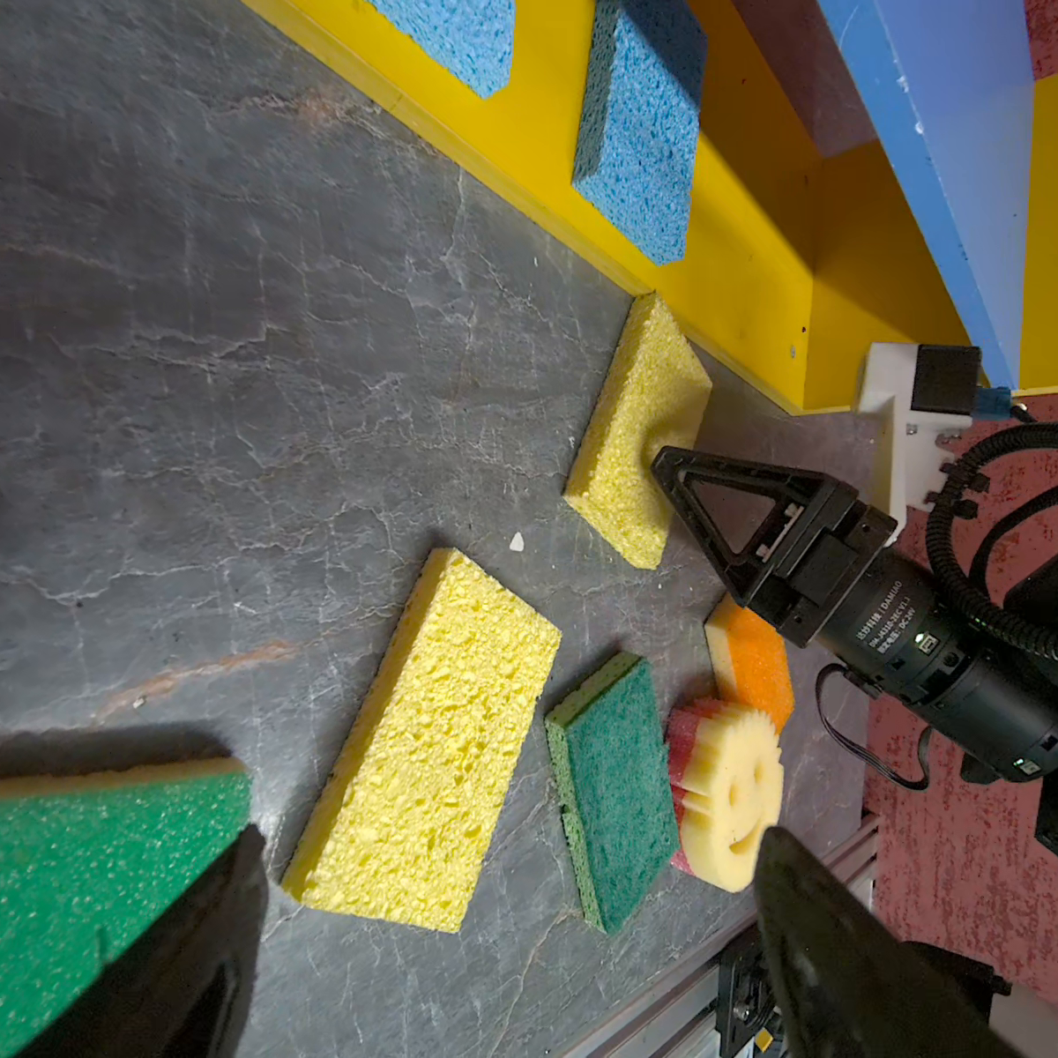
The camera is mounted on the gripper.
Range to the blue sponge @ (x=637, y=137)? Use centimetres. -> 28.0 centimetres
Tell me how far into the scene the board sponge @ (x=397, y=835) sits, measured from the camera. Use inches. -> 8.3 inches
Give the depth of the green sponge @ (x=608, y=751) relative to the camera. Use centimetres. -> 29.4 centimetres
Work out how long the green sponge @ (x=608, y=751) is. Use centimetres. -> 12.0 centimetres
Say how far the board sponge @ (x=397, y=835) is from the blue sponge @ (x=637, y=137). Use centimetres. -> 29.9 centimetres
